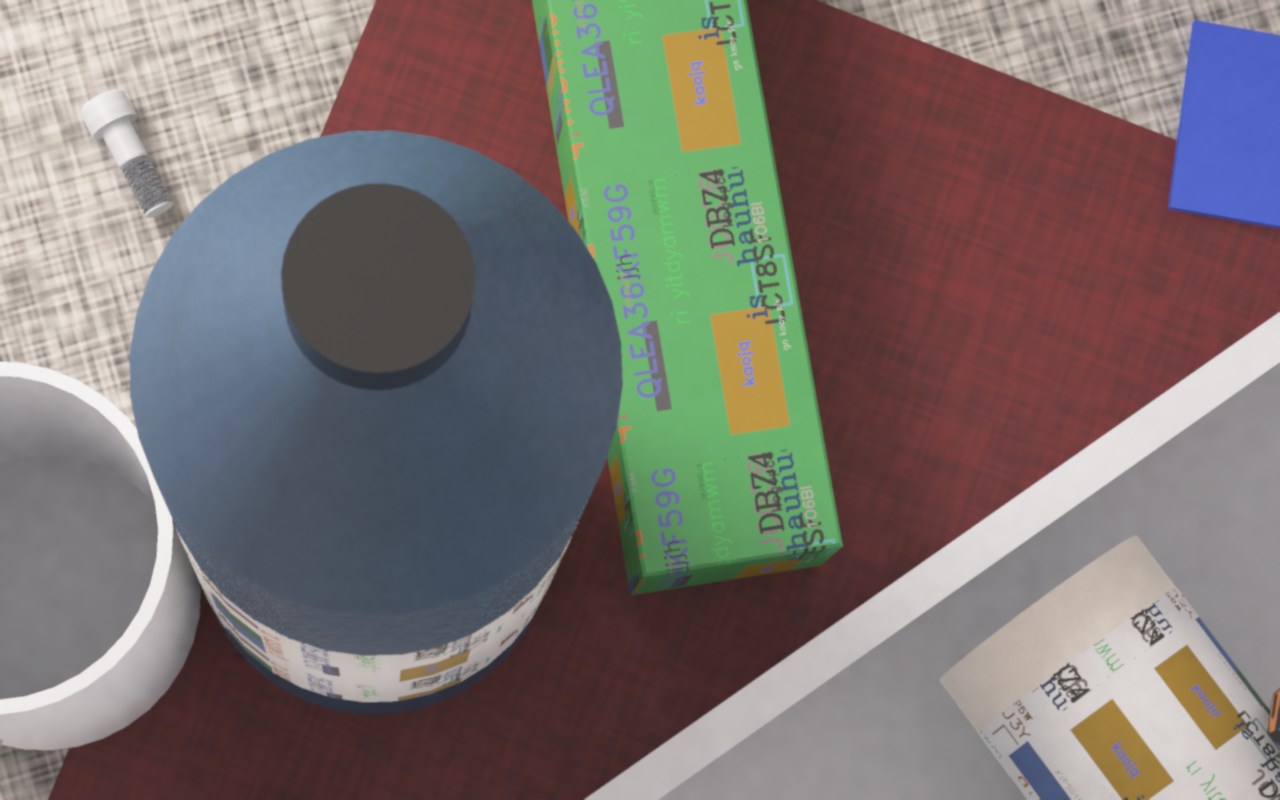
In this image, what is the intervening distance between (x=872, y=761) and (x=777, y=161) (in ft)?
0.51

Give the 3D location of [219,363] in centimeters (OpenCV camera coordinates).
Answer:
(-7.1, -0.6, 54.3)

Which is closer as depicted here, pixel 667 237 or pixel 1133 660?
pixel 1133 660

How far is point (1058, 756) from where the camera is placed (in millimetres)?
719

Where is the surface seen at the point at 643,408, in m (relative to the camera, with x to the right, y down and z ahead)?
(0.001, 0.002, 0.776)

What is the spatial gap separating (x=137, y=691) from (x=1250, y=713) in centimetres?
25.4

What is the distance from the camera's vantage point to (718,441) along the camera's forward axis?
776 mm

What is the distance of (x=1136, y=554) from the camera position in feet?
2.40

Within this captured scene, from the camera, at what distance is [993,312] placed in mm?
829

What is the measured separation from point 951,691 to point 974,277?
134 mm

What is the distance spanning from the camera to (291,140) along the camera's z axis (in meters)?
0.82

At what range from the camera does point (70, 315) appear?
0.81 meters

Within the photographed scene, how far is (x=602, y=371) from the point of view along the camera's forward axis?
573 millimetres

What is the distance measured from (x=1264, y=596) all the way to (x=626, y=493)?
16.8 cm

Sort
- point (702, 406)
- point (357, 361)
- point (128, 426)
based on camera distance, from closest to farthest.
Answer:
point (357, 361), point (128, 426), point (702, 406)

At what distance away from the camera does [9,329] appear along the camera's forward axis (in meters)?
0.81

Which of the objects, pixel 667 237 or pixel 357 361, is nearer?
pixel 357 361
